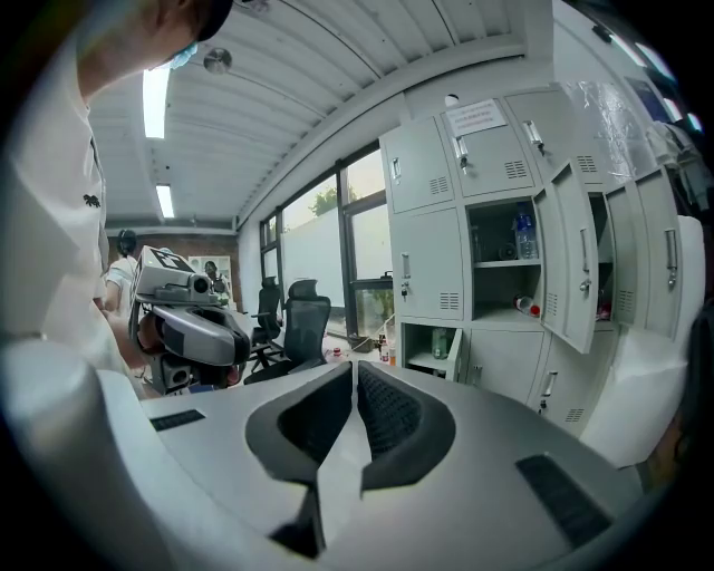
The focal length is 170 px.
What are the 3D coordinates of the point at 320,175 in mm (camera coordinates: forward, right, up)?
(2167, -535, 1543)

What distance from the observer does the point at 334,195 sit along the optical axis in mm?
2069

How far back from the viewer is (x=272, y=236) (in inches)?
128.13

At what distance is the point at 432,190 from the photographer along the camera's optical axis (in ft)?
1.94

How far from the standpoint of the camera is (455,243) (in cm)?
56.0

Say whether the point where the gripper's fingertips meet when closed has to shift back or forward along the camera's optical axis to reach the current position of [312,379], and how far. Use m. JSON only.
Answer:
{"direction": "back", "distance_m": 0.030}

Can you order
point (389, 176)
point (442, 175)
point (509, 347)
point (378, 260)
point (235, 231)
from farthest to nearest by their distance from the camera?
1. point (235, 231)
2. point (378, 260)
3. point (389, 176)
4. point (442, 175)
5. point (509, 347)

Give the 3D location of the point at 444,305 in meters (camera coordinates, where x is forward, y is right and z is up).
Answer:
(0.604, 0.333, -0.087)

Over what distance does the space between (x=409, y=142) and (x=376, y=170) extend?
1.17 meters

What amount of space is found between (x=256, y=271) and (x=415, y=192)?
388.1 centimetres

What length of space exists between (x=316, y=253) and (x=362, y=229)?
0.86 metres

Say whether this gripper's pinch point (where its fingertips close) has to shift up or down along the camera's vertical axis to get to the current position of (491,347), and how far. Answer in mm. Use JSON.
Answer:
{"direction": "down", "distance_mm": 181}

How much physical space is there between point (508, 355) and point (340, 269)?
1794 millimetres

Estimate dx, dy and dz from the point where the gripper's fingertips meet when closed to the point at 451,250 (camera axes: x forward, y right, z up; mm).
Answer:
(467, 353, 172)

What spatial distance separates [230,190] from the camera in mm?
2415

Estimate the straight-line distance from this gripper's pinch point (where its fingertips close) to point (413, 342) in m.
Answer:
0.79

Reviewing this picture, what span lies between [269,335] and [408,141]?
7.544 feet

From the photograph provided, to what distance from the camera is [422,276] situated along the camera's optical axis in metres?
0.65

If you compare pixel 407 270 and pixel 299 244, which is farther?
pixel 299 244

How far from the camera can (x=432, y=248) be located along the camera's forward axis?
2.033ft

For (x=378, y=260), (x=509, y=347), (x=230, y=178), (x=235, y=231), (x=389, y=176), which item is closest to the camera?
(x=509, y=347)

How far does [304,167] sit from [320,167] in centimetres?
22.5

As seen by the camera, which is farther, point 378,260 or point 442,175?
point 378,260

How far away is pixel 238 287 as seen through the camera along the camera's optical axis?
12.427 feet

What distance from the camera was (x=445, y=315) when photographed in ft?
1.98

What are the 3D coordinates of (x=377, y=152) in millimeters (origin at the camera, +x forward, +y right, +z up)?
(1597, 220, 1451)

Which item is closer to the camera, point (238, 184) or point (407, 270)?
point (407, 270)
